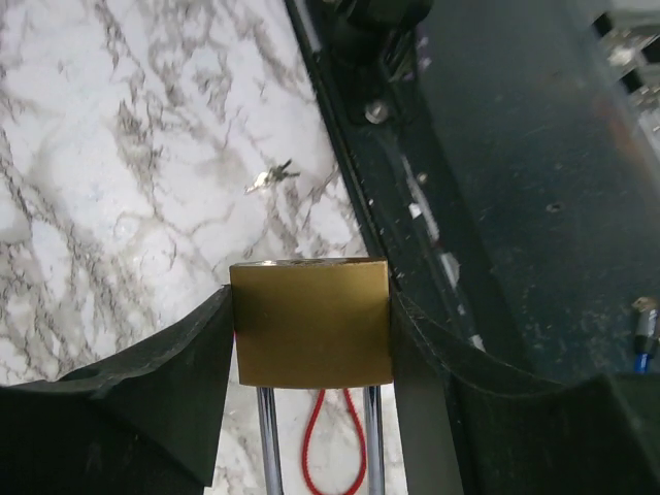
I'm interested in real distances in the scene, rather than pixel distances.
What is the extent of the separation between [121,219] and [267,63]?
0.247 meters

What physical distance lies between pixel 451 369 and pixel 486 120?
540mm

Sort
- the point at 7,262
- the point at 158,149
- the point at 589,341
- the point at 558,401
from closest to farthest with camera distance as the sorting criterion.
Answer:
the point at 558,401 < the point at 7,262 < the point at 158,149 < the point at 589,341

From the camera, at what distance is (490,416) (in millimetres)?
54

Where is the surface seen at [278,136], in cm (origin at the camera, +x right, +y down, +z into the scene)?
(-6.0, -12.9, 45.1)

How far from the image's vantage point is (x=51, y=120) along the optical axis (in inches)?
15.21

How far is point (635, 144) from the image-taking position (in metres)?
0.619

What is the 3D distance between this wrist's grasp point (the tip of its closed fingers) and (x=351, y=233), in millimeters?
296

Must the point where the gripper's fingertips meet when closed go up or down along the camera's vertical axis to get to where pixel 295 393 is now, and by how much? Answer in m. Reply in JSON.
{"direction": "down", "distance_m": 0.113}

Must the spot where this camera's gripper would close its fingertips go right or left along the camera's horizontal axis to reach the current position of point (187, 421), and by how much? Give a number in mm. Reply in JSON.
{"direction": "left", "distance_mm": 26}

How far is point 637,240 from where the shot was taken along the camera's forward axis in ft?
1.840

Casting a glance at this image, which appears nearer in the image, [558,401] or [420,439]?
[558,401]

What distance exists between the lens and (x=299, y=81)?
479 mm

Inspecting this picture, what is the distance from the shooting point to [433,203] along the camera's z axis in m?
0.481

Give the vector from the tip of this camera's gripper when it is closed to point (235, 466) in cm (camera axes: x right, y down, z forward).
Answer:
(-7.8, 16.7, 19.8)

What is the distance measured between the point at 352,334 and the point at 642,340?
52.8cm

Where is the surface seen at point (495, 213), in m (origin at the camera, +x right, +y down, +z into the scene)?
(0.203, -0.048, 0.503)

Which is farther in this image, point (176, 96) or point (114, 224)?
point (176, 96)

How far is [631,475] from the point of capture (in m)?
0.034

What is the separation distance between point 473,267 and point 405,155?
157 millimetres

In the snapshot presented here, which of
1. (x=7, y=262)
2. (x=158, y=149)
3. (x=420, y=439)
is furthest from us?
(x=158, y=149)

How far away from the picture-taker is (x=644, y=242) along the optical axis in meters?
0.564

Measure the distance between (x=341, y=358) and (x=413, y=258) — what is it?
328 mm

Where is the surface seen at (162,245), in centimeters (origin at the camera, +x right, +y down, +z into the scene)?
(-16.2, -0.6, 38.2)

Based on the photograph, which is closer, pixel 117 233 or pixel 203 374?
pixel 203 374

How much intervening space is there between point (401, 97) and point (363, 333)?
444mm

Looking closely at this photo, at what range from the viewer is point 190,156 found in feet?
1.362
